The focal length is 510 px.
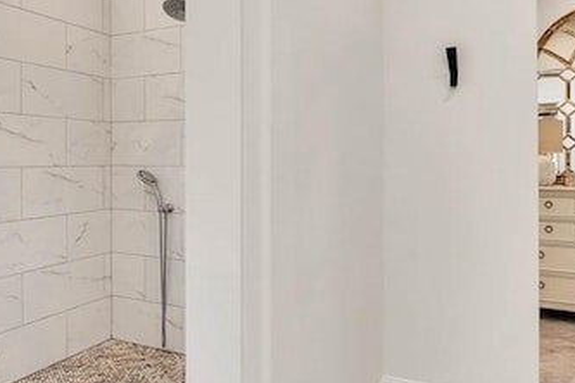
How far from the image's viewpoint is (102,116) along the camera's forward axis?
318 centimetres

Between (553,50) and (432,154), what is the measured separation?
2378 mm

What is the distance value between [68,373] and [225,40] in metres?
2.37

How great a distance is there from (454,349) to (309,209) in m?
1.19

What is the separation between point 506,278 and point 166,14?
7.46ft

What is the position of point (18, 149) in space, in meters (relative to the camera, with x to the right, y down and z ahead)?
(-1.42, -0.23, 2.66)

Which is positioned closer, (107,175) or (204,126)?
(204,126)

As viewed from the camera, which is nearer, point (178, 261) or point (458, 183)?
point (458, 183)

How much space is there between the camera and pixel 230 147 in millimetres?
1133

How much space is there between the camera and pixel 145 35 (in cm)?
308

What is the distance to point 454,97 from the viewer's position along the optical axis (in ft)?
7.26

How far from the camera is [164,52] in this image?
9.87 feet

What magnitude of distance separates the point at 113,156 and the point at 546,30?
11.1 feet

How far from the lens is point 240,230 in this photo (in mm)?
1133

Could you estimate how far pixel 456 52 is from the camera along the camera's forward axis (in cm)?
218

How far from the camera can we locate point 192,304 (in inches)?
47.0

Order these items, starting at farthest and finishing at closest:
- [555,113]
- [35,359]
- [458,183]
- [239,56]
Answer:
[555,113] → [35,359] → [458,183] → [239,56]

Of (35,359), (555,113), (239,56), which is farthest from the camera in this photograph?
(555,113)

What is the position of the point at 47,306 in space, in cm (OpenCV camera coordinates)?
(-133, 63, 284)

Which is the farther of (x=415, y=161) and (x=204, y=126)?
(x=415, y=161)

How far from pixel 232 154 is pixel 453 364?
1652mm

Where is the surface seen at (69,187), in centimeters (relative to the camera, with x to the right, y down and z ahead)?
(-127, -3, 296)

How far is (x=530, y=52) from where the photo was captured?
2.06 m
